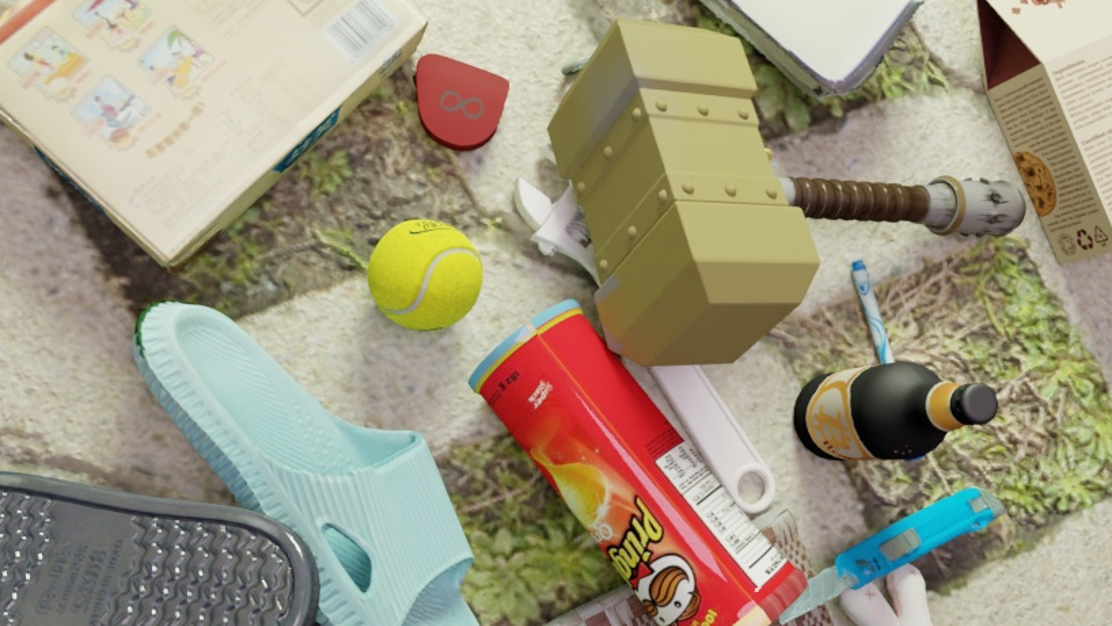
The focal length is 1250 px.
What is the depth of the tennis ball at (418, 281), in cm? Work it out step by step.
Edges: (366, 274), (483, 274)
Real span ≈ 6.8 cm
Span in the image = 483 - 366 = 117 px
Depth = focal length * real span / span in the image = 1250 * 6.8 / 117 = 72.6 cm
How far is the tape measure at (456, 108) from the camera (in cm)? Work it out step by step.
Edges: (413, 77), (504, 109)
Real span ≈ 5.9 cm
Span in the image = sqrt((504 - 413)^2 + (109 - 77)^2) = 96 px
Depth = focal length * real span / span in the image = 1250 * 5.9 / 96 = 76.8 cm
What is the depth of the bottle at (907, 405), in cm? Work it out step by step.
Edges: (794, 411), (997, 411)
Real span ≈ 12.3 cm
Span in the image = 997 - 794 = 203 px
Depth = focal length * real span / span in the image = 1250 * 12.3 / 203 = 75.7 cm
